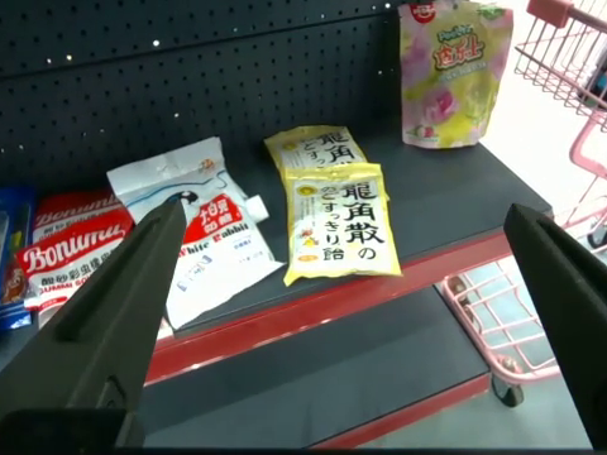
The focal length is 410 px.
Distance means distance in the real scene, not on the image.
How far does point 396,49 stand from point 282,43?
18.1cm

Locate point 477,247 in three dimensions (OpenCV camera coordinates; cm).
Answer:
(21.9, 2.5, 51.4)

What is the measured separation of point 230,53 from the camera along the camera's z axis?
54.0 centimetres

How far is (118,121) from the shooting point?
0.549 metres

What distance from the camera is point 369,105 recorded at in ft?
2.207

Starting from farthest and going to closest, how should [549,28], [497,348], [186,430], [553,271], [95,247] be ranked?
[497,348], [186,430], [549,28], [95,247], [553,271]

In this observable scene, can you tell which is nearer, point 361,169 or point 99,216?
point 99,216

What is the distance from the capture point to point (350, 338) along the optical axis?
82.7 centimetres

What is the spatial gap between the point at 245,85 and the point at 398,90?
255 mm

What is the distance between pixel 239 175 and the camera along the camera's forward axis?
23.47 inches

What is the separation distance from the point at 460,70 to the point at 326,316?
0.394 m

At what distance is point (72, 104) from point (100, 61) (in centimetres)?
6.6

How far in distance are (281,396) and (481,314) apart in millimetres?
514

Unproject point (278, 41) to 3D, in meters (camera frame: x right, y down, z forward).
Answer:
(-0.032, -0.246, 0.551)

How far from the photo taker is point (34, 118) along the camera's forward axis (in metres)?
0.509

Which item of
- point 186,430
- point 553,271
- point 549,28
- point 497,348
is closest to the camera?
point 553,271

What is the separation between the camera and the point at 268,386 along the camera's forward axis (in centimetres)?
76.9

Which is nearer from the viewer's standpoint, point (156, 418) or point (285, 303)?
point (285, 303)

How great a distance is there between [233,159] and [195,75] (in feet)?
0.428

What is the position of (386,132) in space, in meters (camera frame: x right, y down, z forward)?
(0.134, -0.153, 0.665)

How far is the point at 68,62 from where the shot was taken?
0.483 m

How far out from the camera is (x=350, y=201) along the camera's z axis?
1.721ft

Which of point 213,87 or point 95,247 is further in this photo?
point 213,87
